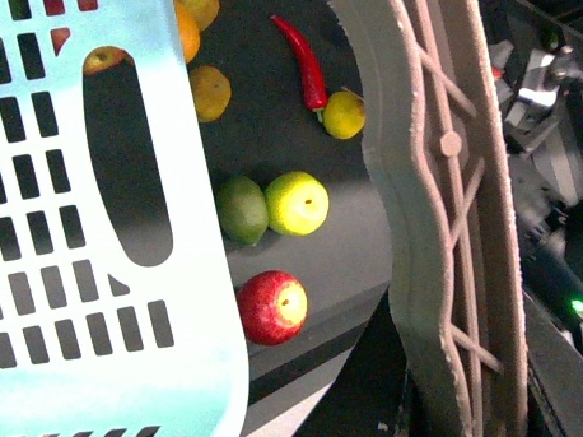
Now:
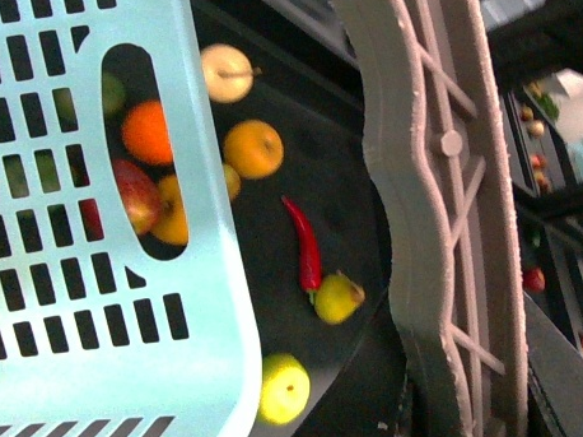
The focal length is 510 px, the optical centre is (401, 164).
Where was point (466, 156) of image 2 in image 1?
moved
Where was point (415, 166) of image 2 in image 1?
moved
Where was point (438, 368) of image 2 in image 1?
on the gripper
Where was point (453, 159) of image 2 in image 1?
moved
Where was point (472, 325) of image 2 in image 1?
on the gripper
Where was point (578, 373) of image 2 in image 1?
on the gripper
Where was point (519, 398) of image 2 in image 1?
on the gripper
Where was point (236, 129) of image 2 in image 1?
out of view
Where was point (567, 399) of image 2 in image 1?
on the gripper
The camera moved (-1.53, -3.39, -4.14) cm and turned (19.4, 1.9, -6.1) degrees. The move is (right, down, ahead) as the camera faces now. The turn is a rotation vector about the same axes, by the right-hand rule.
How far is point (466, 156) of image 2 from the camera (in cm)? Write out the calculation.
Same point in image 1: it moved, so can't triangulate
Depth ≈ 7.0 cm
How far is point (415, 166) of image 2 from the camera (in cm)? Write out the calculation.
Same point in image 1: it moved, so can't triangulate
Depth ≈ 6.4 cm
